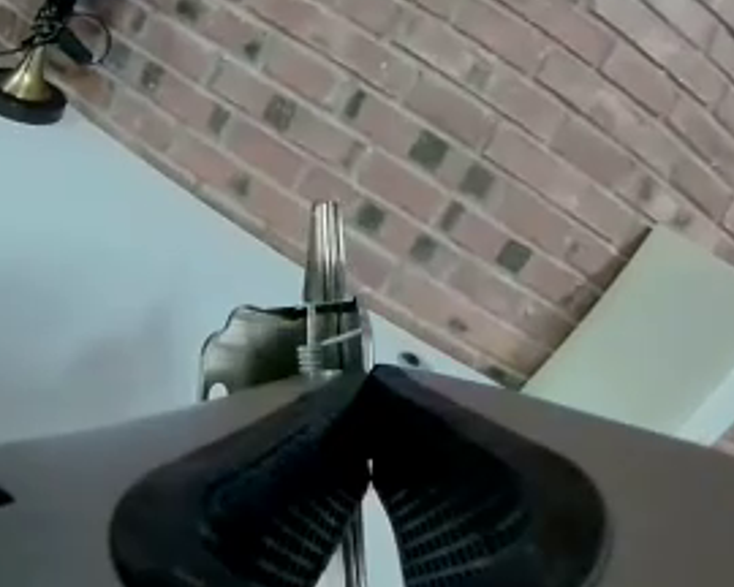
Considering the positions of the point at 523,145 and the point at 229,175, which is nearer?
the point at 523,145

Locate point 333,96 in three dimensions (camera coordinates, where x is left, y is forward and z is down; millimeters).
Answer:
(44, 474, -246)

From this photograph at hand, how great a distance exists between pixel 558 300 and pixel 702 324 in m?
0.22

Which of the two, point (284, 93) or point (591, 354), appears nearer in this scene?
point (284, 93)

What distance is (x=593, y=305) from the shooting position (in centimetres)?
57.8

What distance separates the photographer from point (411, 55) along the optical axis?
0.44 meters

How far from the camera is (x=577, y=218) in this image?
0.52m

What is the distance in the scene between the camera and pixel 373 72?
1.489ft

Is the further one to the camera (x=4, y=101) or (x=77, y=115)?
(x=77, y=115)

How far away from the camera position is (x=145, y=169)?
1.716 ft

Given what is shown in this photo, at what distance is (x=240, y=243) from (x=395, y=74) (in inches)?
11.88

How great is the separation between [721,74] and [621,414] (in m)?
0.47

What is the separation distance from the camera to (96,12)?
1.441ft

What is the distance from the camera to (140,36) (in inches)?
17.87

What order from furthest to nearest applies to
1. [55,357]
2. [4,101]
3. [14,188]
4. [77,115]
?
[77,115]
[4,101]
[14,188]
[55,357]

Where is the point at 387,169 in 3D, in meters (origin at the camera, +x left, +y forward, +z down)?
(-0.027, 0.512, -0.158)

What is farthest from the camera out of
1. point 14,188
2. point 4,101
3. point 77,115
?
point 77,115

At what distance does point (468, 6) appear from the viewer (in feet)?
1.33

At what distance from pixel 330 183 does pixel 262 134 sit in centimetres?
11.4

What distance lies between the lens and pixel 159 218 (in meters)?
0.47

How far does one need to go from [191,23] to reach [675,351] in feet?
2.35

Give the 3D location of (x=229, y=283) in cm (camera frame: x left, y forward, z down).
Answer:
(15.6, 46.4, -0.7)

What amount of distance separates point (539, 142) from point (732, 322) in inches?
11.96
